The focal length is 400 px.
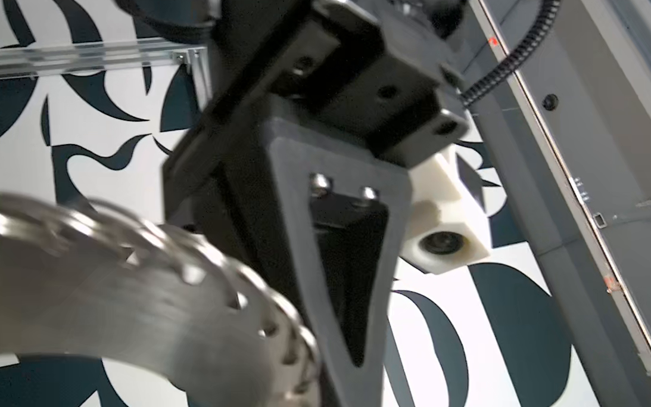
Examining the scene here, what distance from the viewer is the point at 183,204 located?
0.437 feet

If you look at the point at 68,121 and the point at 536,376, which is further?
the point at 536,376

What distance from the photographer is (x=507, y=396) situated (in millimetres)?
686

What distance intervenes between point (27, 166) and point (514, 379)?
87.7cm

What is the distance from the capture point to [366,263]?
136 millimetres

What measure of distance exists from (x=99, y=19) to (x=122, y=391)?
23.01 inches

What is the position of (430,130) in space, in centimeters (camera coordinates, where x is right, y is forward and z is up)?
(3.1, 13.2, 2.0)

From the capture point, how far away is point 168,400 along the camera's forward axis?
21.21 inches

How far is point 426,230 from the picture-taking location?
188mm

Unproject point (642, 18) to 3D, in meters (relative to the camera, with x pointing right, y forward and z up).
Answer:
(1.418, 2.144, 0.780)

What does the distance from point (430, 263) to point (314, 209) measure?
0.326 feet

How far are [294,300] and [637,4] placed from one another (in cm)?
260.0

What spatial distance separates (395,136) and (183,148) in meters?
0.073

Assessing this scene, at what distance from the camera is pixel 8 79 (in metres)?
0.654

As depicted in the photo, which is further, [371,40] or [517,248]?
[517,248]

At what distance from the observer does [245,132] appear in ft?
0.372

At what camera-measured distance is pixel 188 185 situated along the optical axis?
13.1 centimetres

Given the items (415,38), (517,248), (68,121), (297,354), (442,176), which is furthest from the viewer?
(517,248)

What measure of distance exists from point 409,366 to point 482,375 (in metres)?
0.126

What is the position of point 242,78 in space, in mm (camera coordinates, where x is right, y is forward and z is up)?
(-26, 121, 35)

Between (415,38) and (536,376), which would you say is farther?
(536,376)

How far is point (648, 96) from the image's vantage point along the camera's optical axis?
6.965 ft

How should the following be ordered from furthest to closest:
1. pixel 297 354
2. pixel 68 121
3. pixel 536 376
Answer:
pixel 536 376 → pixel 68 121 → pixel 297 354
